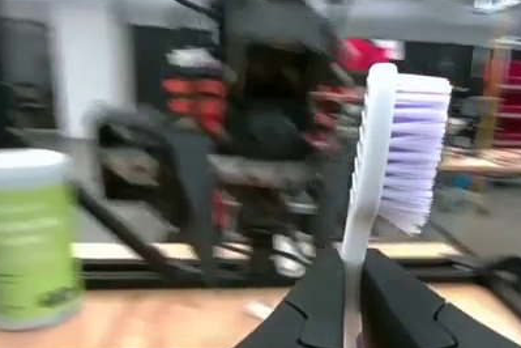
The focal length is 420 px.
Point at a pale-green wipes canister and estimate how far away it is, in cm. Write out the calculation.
Position in the image: (22, 208)
Opposite edges: (11, 150), (44, 325)
Span in pixels = √((44 − 11)² + (325 − 150)²) = 178 px
Actual span ≈ 22.0 cm
Depth = focal length × actual span / span in pixels = 420 × 22.0 / 178 = 51.9 cm
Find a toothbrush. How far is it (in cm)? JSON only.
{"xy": [408, 98], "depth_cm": 8.8}
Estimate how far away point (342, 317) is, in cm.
7.0
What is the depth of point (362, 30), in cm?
497.6
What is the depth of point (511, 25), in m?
4.891
